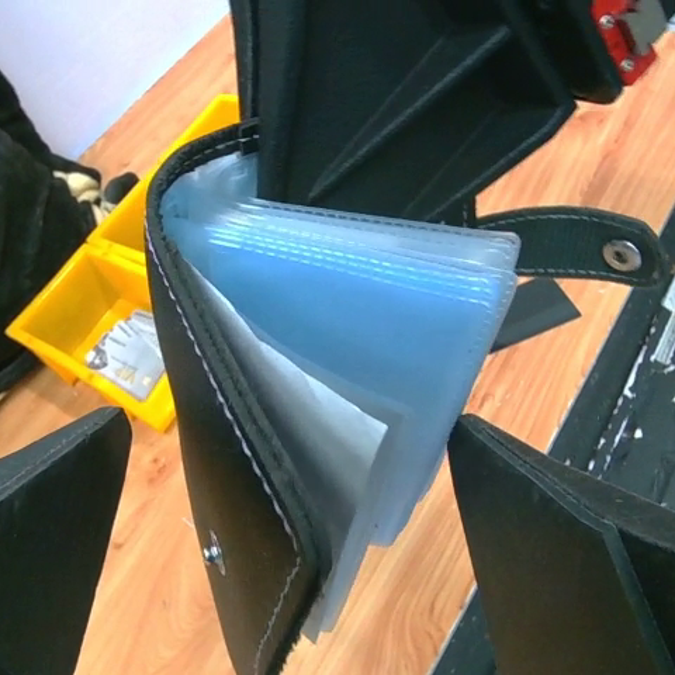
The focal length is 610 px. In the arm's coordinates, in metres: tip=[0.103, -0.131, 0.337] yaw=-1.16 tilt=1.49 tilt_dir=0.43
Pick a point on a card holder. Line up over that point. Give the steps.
Card holder: pixel (317, 404)
Going straight down, the gripper lands at: (278, 419)
Error right in the image ~ 0.021 m
Error up in the image ~ -0.023 m (as if seen from straight overhead; perspective puts the point's pixel above the landing spot)
Image right, in the arm's axes = (cos(yaw), sin(yaw)) = (cos(-1.16), sin(-1.16)) = (0.399, -0.917)
Image up, in the arm's axes = (-sin(yaw), cos(yaw)) = (0.917, 0.399)
Move = error right * image right + error up * image up = 0.021 * (0.399, -0.917) + (-0.023) * (0.917, 0.399) = (-0.013, -0.028) m
New position = tip + move = (0.103, -0.131) + (-0.013, -0.028) = (0.090, -0.159) m
Distance to move = sqrt((-0.013)**2 + (-0.028)**2) = 0.031 m
Lined up to begin with (within 0.02 m)? 0.031 >= 0.02, so no
